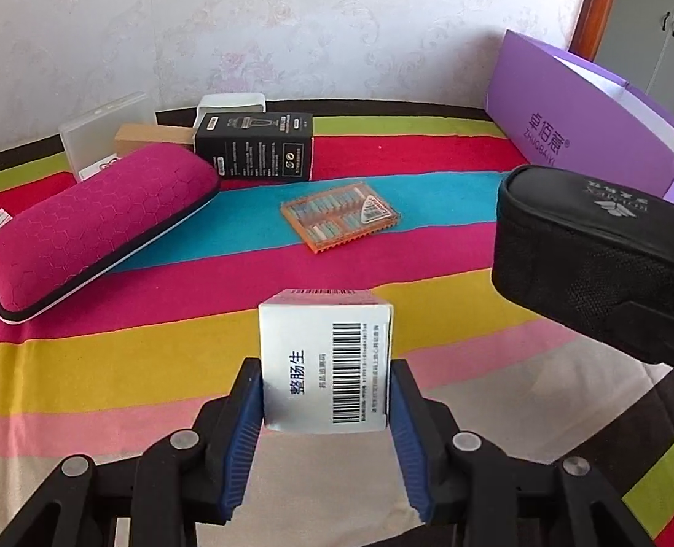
[request] From the striped table at (23, 387), how far is the point at (577, 205)?
[A] 44.9cm
[B] 26.6cm
[reply] B
[request] whether the point at (523, 331) is farther from the viewer than the striped table at (23, 387)
[A] Yes
[B] No
[reply] A
[request] Depth reading at the point at (206, 306)?
[A] 19.1cm
[B] 36.2cm
[C] 68.6cm
[D] 10.1cm
[reply] A
[request] How far away does the point at (550, 145) sit from the point where this was shot?
[A] 30.6cm
[B] 55.0cm
[reply] A
